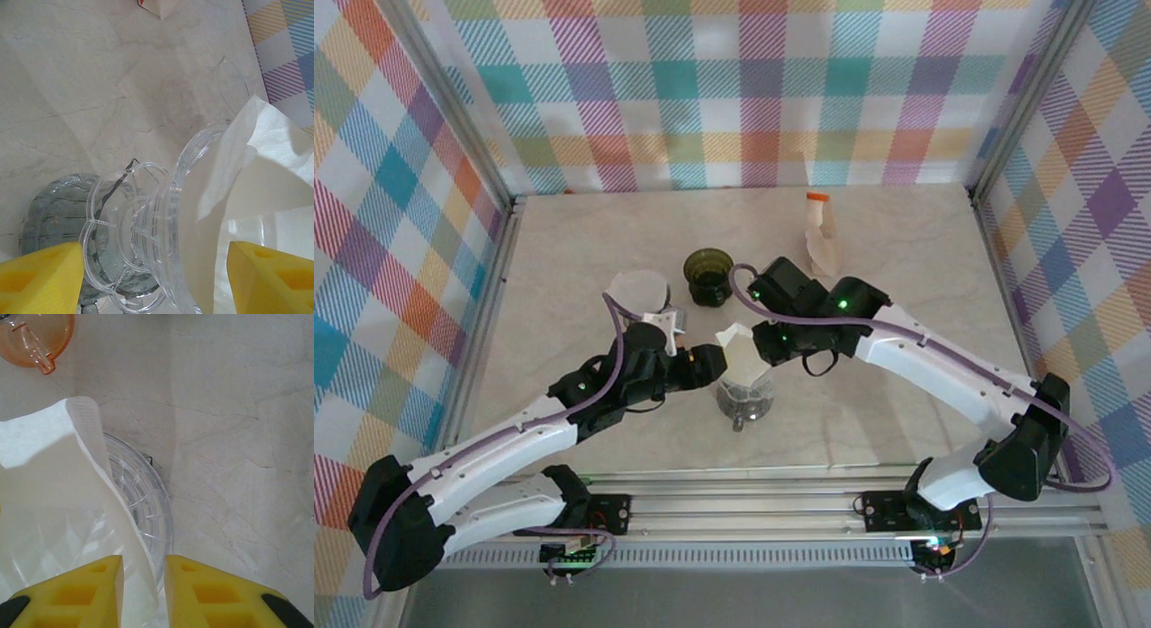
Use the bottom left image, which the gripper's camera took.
<question>how far r the fingers from the orange translucent vessel at (30, 334)
I need it in centimeters. Roughly is fine. Answer in JSON.</question>
<answer>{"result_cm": 25}</answer>
